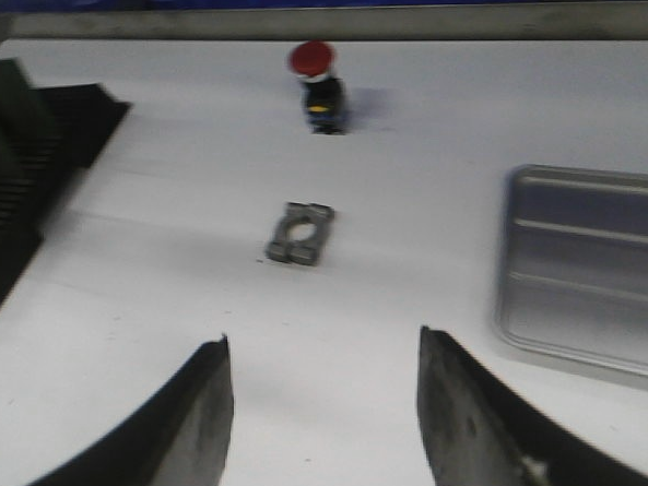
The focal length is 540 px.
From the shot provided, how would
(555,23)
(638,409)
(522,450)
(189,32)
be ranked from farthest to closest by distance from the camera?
(189,32) > (555,23) > (638,409) > (522,450)

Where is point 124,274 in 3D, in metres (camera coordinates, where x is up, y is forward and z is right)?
(-0.026, 0.450, -0.167)

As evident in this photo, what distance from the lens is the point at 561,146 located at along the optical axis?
429 millimetres

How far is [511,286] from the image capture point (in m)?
0.37

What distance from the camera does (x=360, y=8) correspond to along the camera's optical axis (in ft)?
1.73

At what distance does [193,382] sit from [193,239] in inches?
14.71

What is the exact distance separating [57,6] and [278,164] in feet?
1.30

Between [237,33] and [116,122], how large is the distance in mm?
166

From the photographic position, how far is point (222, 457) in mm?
105

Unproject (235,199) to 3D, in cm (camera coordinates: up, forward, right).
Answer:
(3.8, 47.0, -7.8)

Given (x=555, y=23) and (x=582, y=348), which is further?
(x=555, y=23)

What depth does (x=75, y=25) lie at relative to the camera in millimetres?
659

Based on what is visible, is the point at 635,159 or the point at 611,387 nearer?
the point at 611,387

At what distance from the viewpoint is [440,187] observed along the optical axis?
432 millimetres

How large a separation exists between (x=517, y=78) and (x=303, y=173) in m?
0.21

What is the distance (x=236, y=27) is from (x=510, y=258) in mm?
398

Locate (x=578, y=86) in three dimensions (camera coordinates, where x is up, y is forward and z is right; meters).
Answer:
(0.132, 0.458, 0.214)

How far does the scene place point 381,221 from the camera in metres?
0.43

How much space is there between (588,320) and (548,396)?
0.06 metres

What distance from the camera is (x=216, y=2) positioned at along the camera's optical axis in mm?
580

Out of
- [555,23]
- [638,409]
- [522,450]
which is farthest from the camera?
[555,23]

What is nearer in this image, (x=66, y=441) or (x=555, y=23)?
(x=66, y=441)

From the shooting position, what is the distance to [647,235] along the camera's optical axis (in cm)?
37.2
